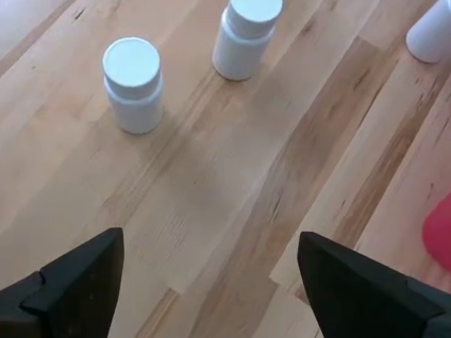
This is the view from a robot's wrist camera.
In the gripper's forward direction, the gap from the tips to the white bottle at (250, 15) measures 6.1 inches.
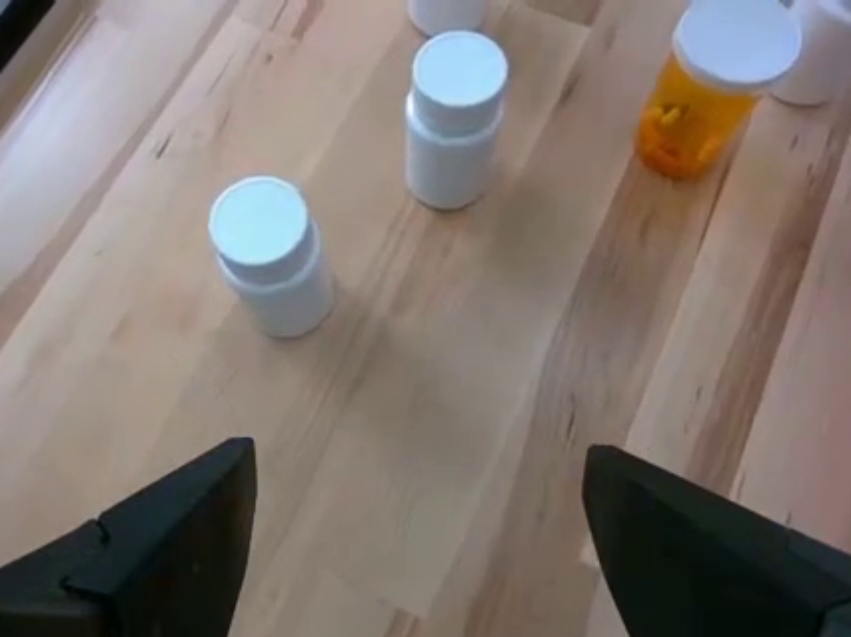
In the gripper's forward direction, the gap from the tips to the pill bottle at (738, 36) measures 6.9 inches.
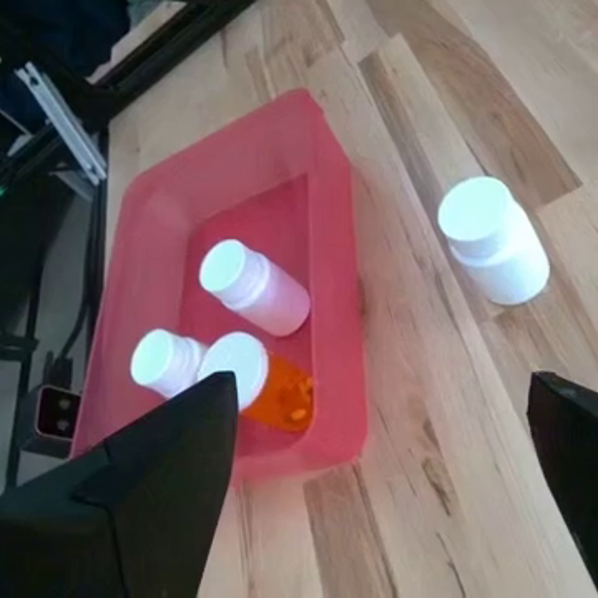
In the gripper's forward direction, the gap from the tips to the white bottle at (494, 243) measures 5.8 inches.
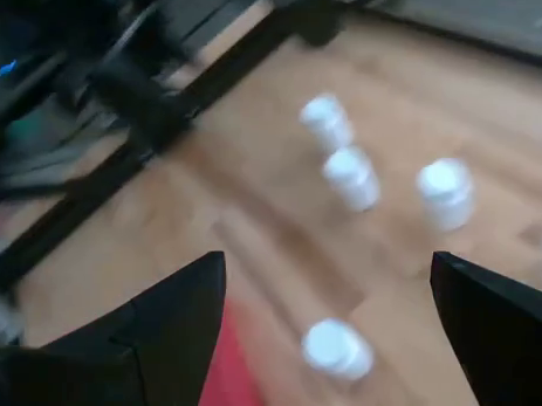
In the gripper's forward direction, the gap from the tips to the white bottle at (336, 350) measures 5.6 inches.
